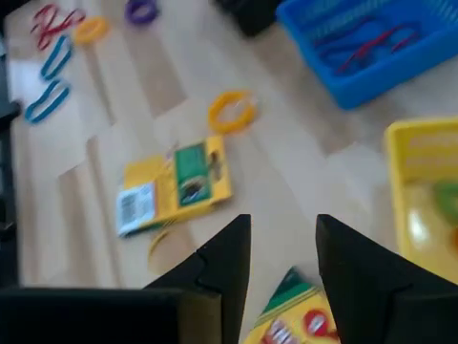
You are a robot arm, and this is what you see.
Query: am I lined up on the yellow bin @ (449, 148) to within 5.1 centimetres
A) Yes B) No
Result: B)
